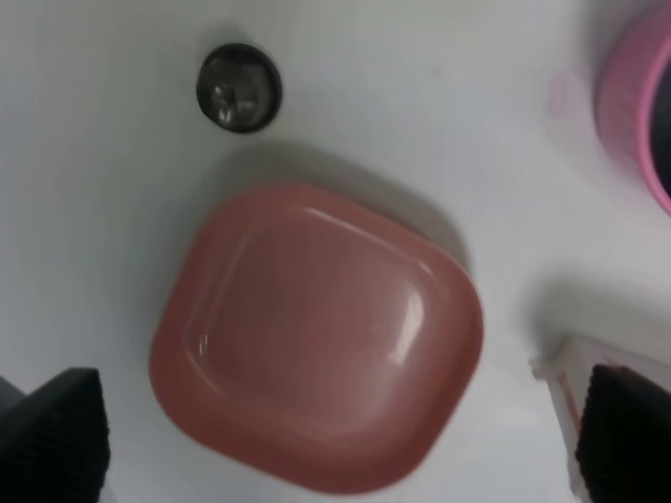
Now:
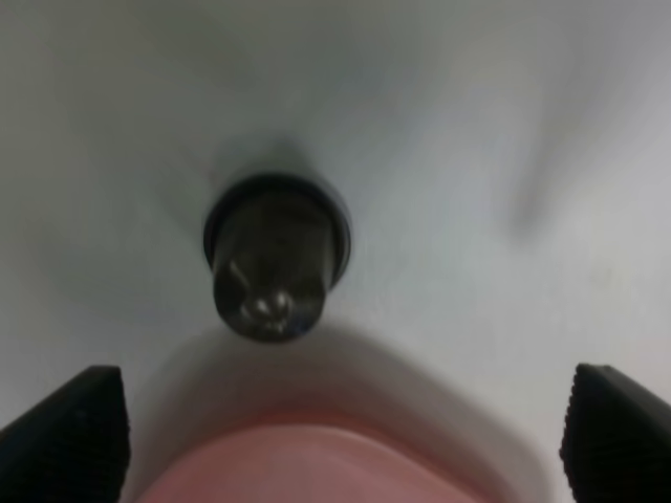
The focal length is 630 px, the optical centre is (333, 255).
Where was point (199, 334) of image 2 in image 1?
[212, 168]
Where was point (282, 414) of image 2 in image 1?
[270, 214]
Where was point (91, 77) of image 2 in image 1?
[127, 17]
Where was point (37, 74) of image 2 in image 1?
[101, 22]
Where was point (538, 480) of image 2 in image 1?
[452, 243]
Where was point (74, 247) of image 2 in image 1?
[133, 122]
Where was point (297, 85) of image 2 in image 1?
out of view
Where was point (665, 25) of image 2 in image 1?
out of view
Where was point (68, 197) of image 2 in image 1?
[126, 91]
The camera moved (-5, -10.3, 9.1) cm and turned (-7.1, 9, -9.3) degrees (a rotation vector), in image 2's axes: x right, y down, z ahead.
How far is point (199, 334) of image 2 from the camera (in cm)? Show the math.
Match in image 1: (212, 168)
Lens distortion: small
Corrected for the turn = (212, 168) rotated by (7.1, -9, 9.3) degrees = (124, 53)
Disparity in y = 53 − 334 = -281 px
Pixels from centre = 53 − 255 = -202 px
Depth = (focal length × move down − pixels from centre × move ahead) ÷ disparity = (630 × (-10.3) − (-202) × 9.1) ÷ (-281) = (-6489 − (-1838.2)) ÷ (-281) = -4650.8 ÷ (-281) = 16.6 cm
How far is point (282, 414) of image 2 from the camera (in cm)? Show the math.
Match in image 1: (270, 214)
Lens distortion: small
Corrected for the turn = (270, 214) rotated by (7.1, -9, 9.3) degrees = (180, 114)
Disparity in y = 114 − 414 = -300 px
Pixels from centre = 114 − 255 = -141 px
Depth = (focal length × move down − pixels from centre × move ahead) ÷ disparity = (630 × (-10.3) − (-141) × 9.1) ÷ (-300) = (-6489 − (-1283.1)) ÷ (-300) = -5205.9 ÷ (-300) = 17.4 cm
